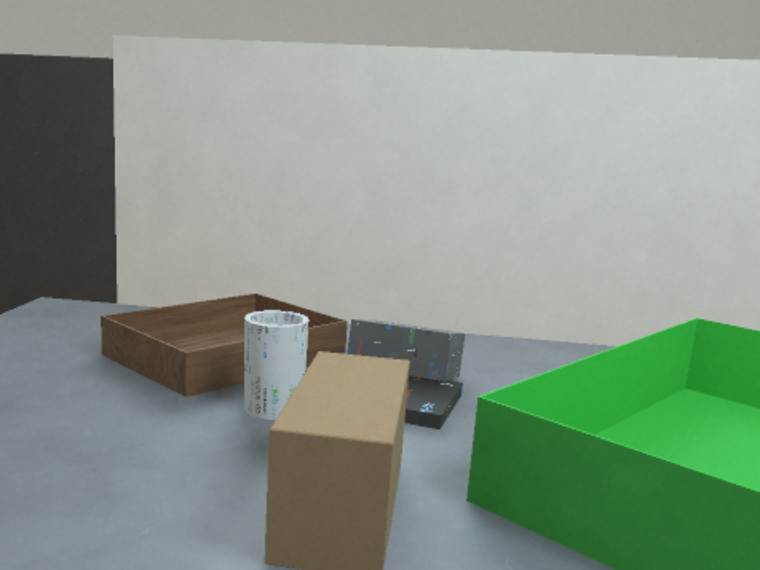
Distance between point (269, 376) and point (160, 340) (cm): 12.9 cm
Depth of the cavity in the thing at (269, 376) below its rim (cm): 7.6 cm
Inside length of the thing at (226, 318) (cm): 19.7 cm
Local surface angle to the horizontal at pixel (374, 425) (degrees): 0 deg
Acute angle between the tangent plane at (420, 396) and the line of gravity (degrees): 90 deg
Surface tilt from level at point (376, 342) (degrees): 77 deg
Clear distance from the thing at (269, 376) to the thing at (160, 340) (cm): 4.1 cm
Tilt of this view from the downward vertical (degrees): 78 deg
